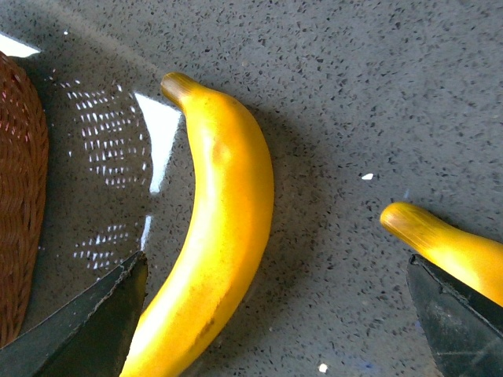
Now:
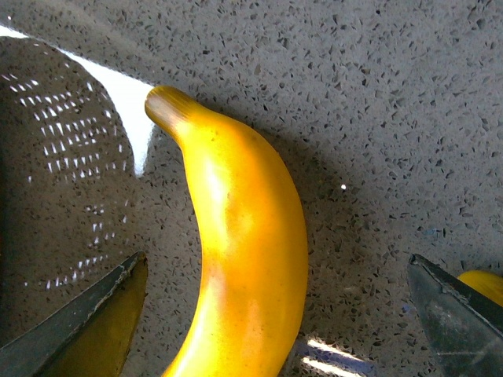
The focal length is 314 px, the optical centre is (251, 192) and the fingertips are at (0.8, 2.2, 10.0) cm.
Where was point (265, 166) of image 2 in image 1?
[240, 119]
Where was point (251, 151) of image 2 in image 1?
[231, 110]
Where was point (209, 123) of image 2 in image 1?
[204, 94]
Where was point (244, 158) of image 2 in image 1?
[226, 114]
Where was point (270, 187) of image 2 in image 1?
[243, 132]
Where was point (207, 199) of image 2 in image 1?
[199, 145]
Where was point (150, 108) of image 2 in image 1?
[164, 87]
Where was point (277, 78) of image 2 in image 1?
[257, 67]
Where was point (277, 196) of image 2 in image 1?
[248, 142]
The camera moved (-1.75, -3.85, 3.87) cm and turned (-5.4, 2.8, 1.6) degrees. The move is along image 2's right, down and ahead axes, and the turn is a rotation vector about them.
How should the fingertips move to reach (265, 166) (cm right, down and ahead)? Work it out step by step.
Same point in image 1: (240, 119)
Lens distortion: small
With the camera's turn undone = (240, 119) rotated by (5.4, -2.8, -1.6) degrees = (222, 87)
Shift in y = 87 - 166 = -79 px
Pixels from centre = 87 - 192 = -105 px
Depth = (focal length × move down - pixels from centre × move ahead) / shift = (314 × (-3.85) - (-105) × 3.87) / (-79) = (-1208.9 - (-406.35)) / (-79) = -802.55 / (-79) = 10.2 cm
Right of the camera = (x - centre x) × depth / focal length = (265 - 251) × 10.2 / 314 = 0.5 cm
Down from the camera = (y - centre y) × depth / focal length = (166 - 192) × 10.2 / 314 = -0.8 cm
Offset = (right, down, depth) - fingertips = (0.5, -0.8, 10.2) - (0.8, 2.2, 10.0) = (-0.3, -3.0, 0.2) cm
Is that point where the fingertips would close? no
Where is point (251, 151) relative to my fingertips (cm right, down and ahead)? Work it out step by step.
Same point in image 1: (231, 110)
Lens distortion: small
With the camera's turn undone = (231, 110) rotated by (5.4, -2.8, -1.6) degrees = (212, 78)
Shift in y = 78 - 151 = -73 px
Pixels from centre = 78 - 192 = -114 px
Depth = (focal length × move down - pixels from centre × move ahead) / shift = (314 × (-3.85) - (-114) × 3.87) / (-73) = (-1208.9 - (-441.18)) / (-73) = -767.72 / (-73) = 10.5 cm
Right of the camera = (x - centre x) × depth / focal length = (251 - 251) × 10.5 / 314 = 0.0 cm
Down from the camera = (y - centre y) × depth / focal length = (151 - 192) × 10.5 / 314 = -1.4 cm
Offset = (right, down, depth) - fingertips = (0.0, -1.4, 10.5) - (0.8, 2.2, 10.0) = (-0.8, -3.6, 0.5) cm
Is that point where the fingertips would close? no
